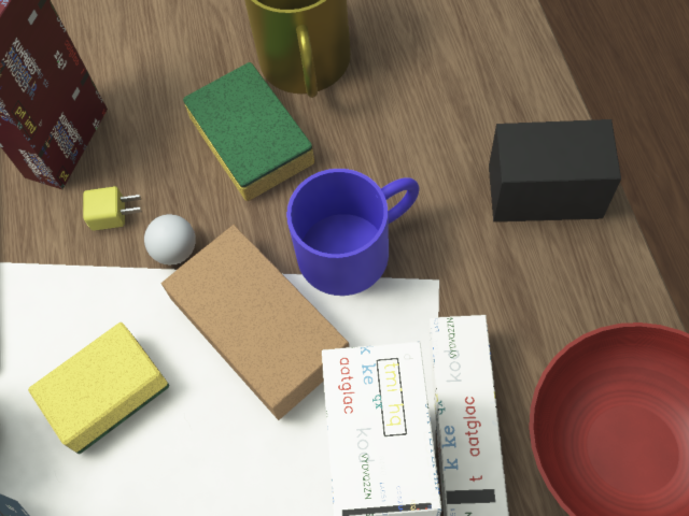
the camera and the box @ [22, 82] less than 100 cm apart?
a. No b. Yes
b. Yes
Point [54, 75] and the box @ [22, 82]: distance?
a. 4.4 cm b. 1.2 cm c. 2.3 cm
a. 4.4 cm
What's the distance from my viewpoint to the ball @ [169, 239]?
a. 35.7 cm b. 70.5 cm
b. 70.5 cm
please estimate depth for point [83, 281]
a. 40.4 cm b. 73.8 cm c. 12.1 cm d. 22.1 cm
b. 73.8 cm
From the camera, how far is the mug @ [345, 227]?
a. 150.5 cm b. 105.6 cm c. 214.4 cm d. 74.1 cm
d. 74.1 cm
